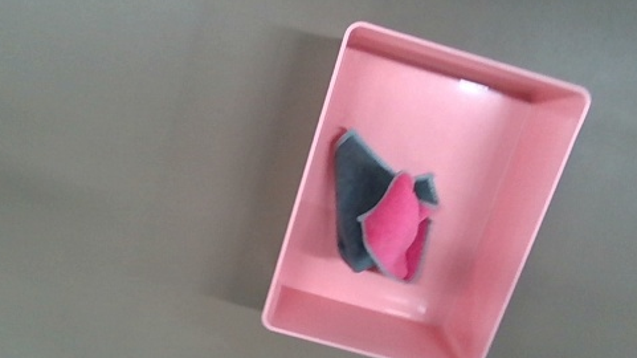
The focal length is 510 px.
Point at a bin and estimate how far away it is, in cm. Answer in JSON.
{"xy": [552, 186], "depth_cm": 49.9}
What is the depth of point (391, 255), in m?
0.55
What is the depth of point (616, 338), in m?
0.64
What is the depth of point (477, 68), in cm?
50.8
